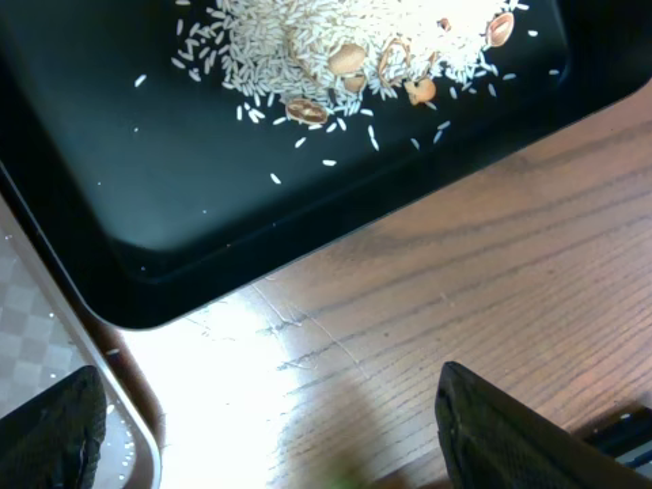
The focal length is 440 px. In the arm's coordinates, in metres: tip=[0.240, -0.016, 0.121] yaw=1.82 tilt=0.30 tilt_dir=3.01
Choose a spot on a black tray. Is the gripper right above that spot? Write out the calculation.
Black tray: at (128, 167)
Where the gripper would land: (237, 289)
Gap right in the image ≈ -0.051 m
Gap up in the image ≈ 0.052 m
Image right, in the arm's axes = (cos(yaw), sin(yaw)) = (cos(1.82), sin(1.82)) = (-0.247, 0.969)
Image up, in the arm's axes = (-sin(yaw), cos(yaw)) = (-0.969, -0.247)
Move = gap right · image right + gap up · image up = -0.051 · (-0.247, 0.969) + 0.052 · (-0.969, -0.247) = (-0.038, -0.062) m
New position = tip + move = (0.240, -0.016) + (-0.038, -0.062) = (0.202, -0.078) m
Length of the move = √((-0.038)² + (-0.062)²) = 0.073 m
Lined up (within 0.02 m)? 0.073 ≥ 0.02, so no
